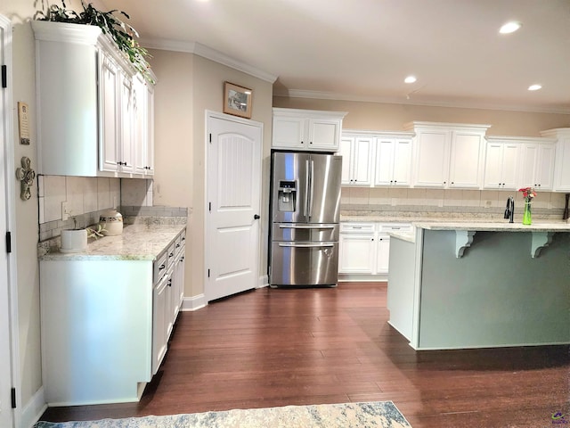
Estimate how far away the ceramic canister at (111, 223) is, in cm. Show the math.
Endpoints: (111, 209), (111, 236)
Physical size ≈ 21.3 cm
Size in the image = 236 - 209 = 27 px
Focal length ≈ 340 px
Distance from the camera = focal length · physical size / size in the image = 340 · 21.3 / 27 = 268.2 cm
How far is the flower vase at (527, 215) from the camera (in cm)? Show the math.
Endpoints: (527, 202), (526, 225)
Physical size ≈ 19.1 cm
Size in the image = √((527 - 526)² + (225 - 202)²) = 23 px
Distance from the camera = focal length · physical size / size in the image = 340 · 19.1 / 23 = 282.3 cm
